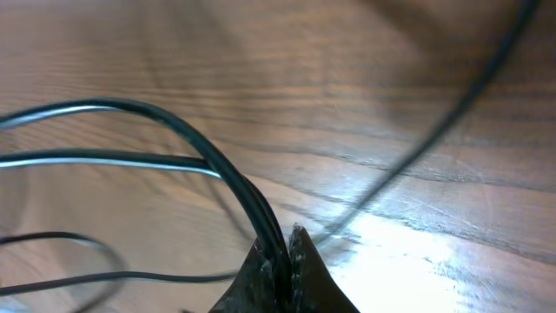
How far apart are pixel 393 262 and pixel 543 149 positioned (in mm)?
82

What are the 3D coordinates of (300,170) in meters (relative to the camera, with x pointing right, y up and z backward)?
(0.015, -0.009, -0.168)

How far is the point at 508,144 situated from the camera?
0.112 m

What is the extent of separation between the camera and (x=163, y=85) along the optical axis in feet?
0.722

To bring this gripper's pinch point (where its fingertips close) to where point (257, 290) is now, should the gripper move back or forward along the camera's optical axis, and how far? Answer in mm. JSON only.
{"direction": "back", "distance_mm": 37}

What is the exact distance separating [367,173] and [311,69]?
2.44 inches

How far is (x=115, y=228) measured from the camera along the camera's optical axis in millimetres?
317

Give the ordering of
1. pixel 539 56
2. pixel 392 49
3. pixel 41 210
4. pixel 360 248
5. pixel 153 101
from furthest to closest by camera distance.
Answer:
1. pixel 41 210
2. pixel 153 101
3. pixel 360 248
4. pixel 392 49
5. pixel 539 56

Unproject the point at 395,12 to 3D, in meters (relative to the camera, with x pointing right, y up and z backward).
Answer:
(0.053, 0.063, -0.124)

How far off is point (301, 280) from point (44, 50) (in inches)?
15.95

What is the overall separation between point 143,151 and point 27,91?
0.263 metres

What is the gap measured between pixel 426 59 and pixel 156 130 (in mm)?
203

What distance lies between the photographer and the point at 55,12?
291 millimetres

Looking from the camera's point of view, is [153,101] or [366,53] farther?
[153,101]

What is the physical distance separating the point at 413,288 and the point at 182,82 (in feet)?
0.646

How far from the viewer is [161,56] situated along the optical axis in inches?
8.44

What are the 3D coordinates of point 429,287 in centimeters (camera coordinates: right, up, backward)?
(7.7, -6.6, -14.0)

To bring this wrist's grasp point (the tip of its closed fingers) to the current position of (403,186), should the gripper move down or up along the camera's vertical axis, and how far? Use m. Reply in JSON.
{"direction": "up", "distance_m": 0.020}

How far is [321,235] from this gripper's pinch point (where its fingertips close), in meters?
0.080

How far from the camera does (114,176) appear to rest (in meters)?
0.293

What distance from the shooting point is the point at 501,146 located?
11.3cm

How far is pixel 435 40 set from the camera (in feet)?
0.386

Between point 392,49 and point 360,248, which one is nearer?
point 392,49

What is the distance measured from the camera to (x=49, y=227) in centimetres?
44.4

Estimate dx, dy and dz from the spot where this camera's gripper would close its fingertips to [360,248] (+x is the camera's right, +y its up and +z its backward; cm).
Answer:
(4.7, -1.7, -6.2)

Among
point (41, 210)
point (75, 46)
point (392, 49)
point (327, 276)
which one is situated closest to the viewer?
point (327, 276)

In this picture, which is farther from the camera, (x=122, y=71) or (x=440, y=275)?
(x=122, y=71)
